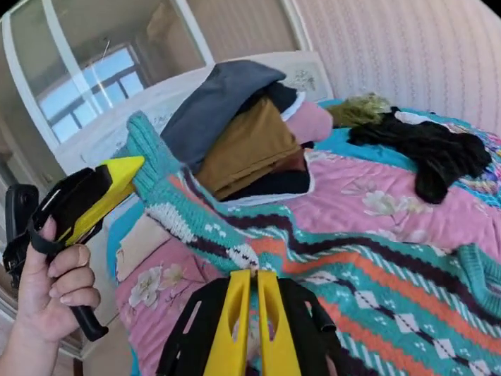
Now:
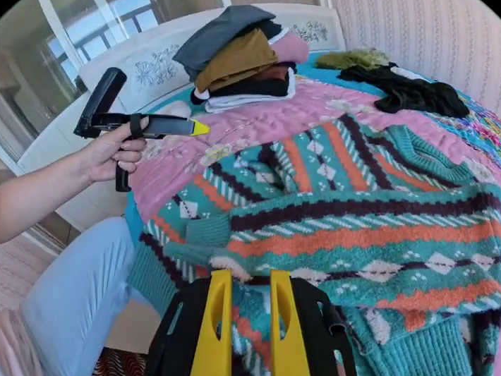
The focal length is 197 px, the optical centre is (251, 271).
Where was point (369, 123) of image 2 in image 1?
[426, 235]
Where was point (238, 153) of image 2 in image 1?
hidden
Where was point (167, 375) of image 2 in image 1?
on the gripper
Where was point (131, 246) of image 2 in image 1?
out of view
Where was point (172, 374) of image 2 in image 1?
on the gripper
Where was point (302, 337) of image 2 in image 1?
on the gripper
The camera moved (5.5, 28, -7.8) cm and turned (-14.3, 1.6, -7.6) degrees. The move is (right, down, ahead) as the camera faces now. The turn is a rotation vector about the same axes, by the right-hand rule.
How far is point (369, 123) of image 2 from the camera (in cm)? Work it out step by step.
Same point in image 1: (426, 235)
Lens distortion: too large to triangulate
Depth by eye ≈ 36.9 cm
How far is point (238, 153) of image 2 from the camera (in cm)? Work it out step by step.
Same point in image 1: hidden, so can't triangulate
Depth by eye ≈ 35.4 cm
